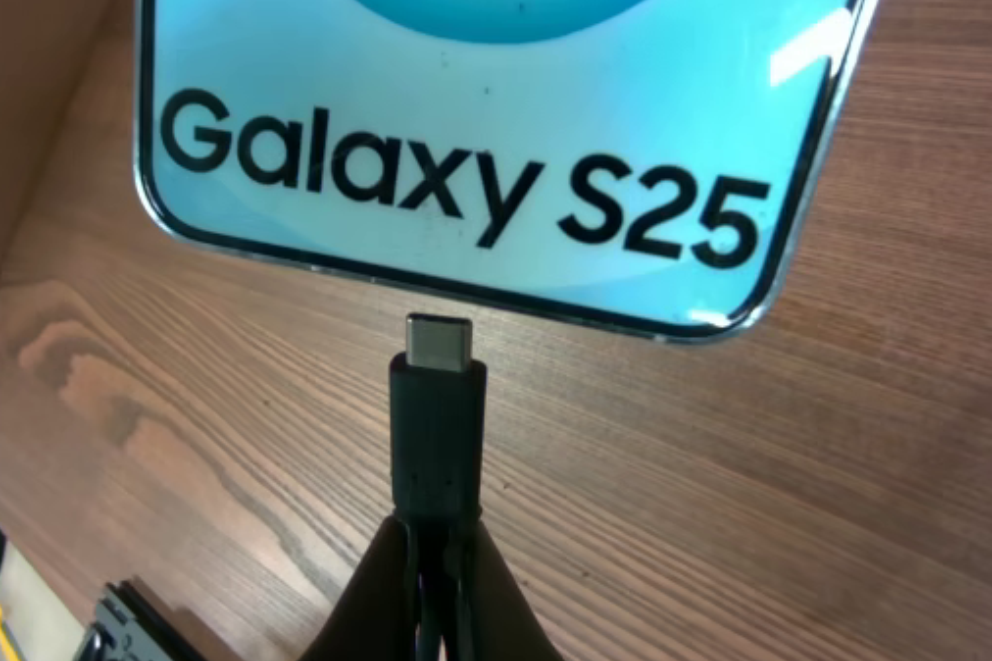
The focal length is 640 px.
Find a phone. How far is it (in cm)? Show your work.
Location: (516, 136)
Endpoints: (136, 151), (824, 151)
Size in the image = 824 - 136 = 688 px
Physical size ≈ 7.1 cm
Depth = focal length · physical size / size in the image = 640 · 7.1 / 688 = 6.6 cm
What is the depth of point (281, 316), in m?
0.489
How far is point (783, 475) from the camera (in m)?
0.303
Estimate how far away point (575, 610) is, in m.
0.336
